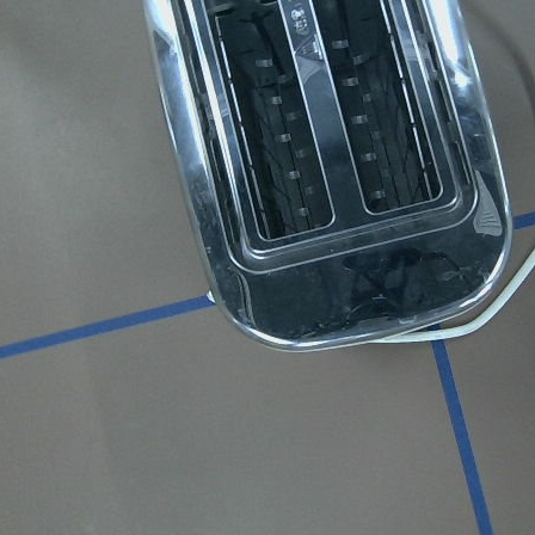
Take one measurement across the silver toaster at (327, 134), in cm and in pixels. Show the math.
True span ≈ 15.2 cm
Edge pixels: (179, 168), (484, 100)
Apparent span = sqrt((484 - 179)^2 + (168 - 100)^2) = 312 px
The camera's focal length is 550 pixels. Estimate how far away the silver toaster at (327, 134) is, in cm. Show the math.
Depth = focal length * true span / apparent span = 550 * 15.2 / 312 = 26.8 cm
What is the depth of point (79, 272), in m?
0.465
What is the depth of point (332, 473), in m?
0.435
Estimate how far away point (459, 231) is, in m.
0.259
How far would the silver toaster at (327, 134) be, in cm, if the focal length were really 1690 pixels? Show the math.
Depth = focal length * true span / apparent span = 1690 * 15.2 / 312 = 82.3 cm
